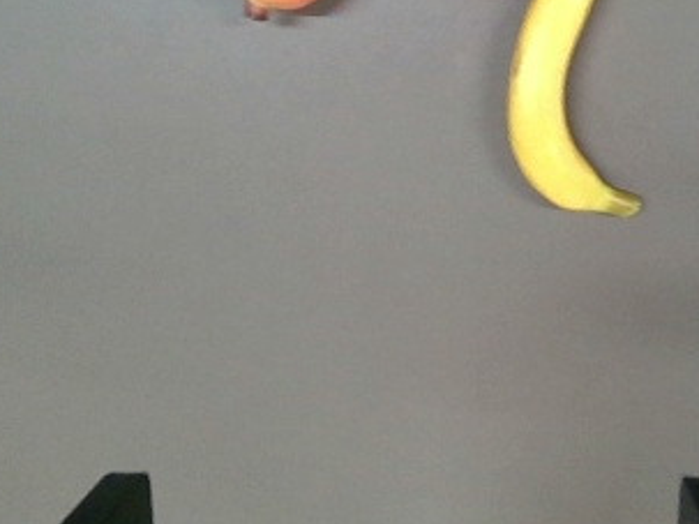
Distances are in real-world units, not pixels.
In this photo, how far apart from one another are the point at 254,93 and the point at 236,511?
1.061ft

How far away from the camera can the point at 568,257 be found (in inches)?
24.53

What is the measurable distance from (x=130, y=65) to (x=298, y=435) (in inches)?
11.81

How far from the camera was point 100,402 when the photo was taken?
2.397 ft

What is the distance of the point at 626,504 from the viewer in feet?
2.15

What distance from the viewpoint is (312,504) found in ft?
2.34

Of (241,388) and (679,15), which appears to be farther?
(241,388)

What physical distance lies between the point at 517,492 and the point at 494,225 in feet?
0.67

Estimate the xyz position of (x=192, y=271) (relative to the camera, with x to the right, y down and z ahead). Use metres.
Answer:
(-0.114, 0.006, 0.688)

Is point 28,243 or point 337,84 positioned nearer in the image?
point 337,84

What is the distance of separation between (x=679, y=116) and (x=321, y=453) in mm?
363

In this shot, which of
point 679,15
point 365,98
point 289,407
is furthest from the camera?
point 289,407

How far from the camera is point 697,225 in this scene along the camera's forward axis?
23.50 inches

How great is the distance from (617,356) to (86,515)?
1.780 feet

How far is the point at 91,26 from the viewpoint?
0.66 metres

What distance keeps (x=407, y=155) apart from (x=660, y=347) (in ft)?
0.74

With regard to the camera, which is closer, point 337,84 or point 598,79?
point 598,79

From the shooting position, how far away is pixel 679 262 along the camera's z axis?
23.86 inches

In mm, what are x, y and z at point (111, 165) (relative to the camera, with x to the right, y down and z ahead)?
(-173, -73, 682)

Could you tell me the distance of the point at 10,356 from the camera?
0.74 m

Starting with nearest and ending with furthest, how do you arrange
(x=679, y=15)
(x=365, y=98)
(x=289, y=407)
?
1. (x=679, y=15)
2. (x=365, y=98)
3. (x=289, y=407)

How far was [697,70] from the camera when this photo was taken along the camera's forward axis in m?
0.57

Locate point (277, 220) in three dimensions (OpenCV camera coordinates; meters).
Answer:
(-0.050, -0.031, 0.664)
